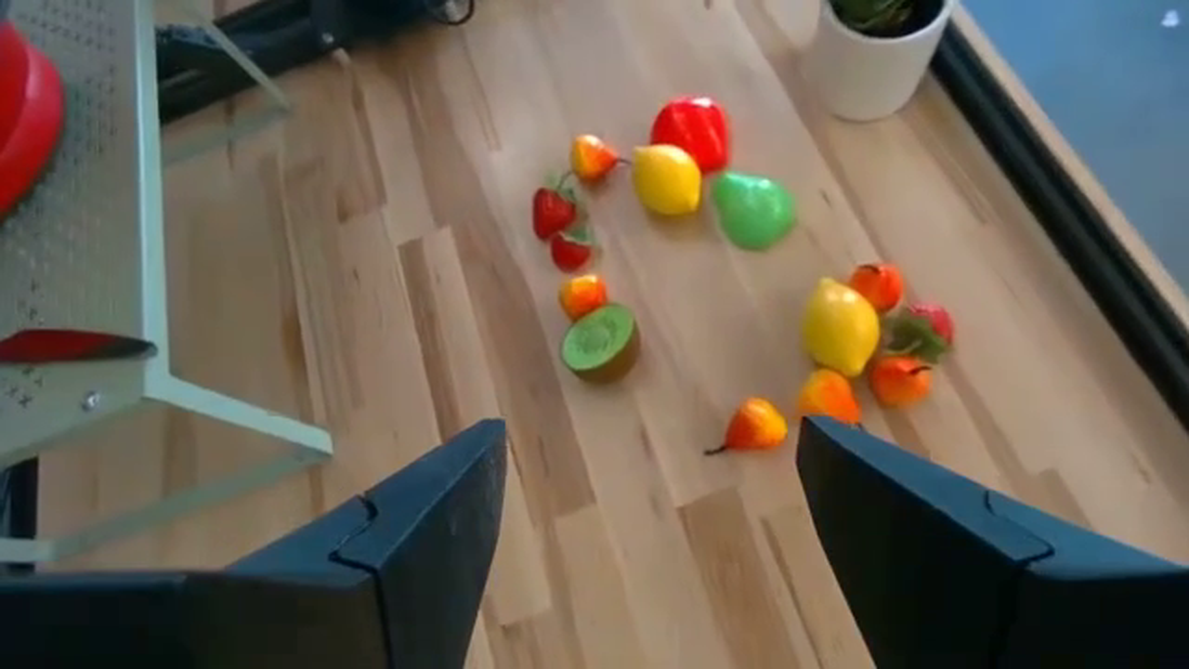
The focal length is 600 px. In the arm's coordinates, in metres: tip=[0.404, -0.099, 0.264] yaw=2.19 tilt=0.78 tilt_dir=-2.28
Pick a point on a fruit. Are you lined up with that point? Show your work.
Fruit: at (840, 326)
Going straight down, the gripper lands at: (728, 537)
Offset right in the image ~ 0.073 m
Offset up in the image ~ 0.110 m
Image right, in the arm's axes = (cos(yaw), sin(yaw)) = (cos(2.19), sin(2.19)) = (-0.580, 0.814)
Image up, in the arm's axes = (-sin(yaw), cos(yaw)) = (-0.814, -0.580)
Move = offset right * image right + offset up * image up = 0.073 * (-0.580, 0.814) + 0.110 * (-0.814, -0.580) = (-0.132, -0.004) m
Goal = tip + move = (0.404, -0.099) + (-0.132, -0.004) = (0.272, -0.103) m
Length of the move = sqrt((-0.132)**2 + (-0.004)**2) = 0.132 m
Lined up (within 0.02 m)? 0.132 >= 0.02, so no
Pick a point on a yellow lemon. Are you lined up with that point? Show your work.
Yellow lemon: at (666, 175)
Going straight down, the gripper lands at: (728, 537)
Offset right in the image ~ -0.022 m
Offset up in the image ~ 0.222 m
Image right, in the arm's axes = (cos(yaw), sin(yaw)) = (cos(2.19), sin(2.19)) = (-0.580, 0.814)
Image up, in the arm's axes = (-sin(yaw), cos(yaw)) = (-0.814, -0.580)
Move = offset right * image right + offset up * image up = -0.022 * (-0.580, 0.814) + 0.222 * (-0.814, -0.580) = (-0.168, -0.147) m
Goal = tip + move = (0.404, -0.099) + (-0.168, -0.147) = (0.236, -0.246) m
Length of the move = sqrt((-0.168)**2 + (-0.147)**2) = 0.223 m
Lined up (within 0.02 m)? 0.223 >= 0.02, so no
